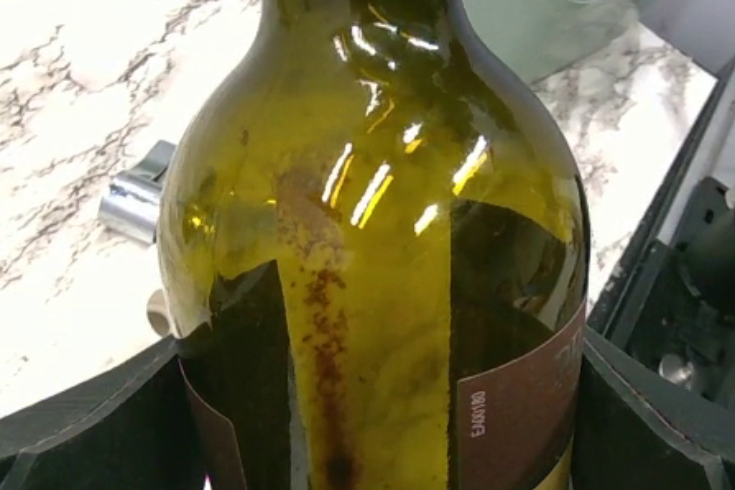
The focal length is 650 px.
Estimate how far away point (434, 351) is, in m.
0.087
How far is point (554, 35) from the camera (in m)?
0.413
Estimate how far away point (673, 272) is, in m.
0.437
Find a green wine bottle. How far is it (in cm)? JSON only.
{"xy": [375, 227], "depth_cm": 8.2}
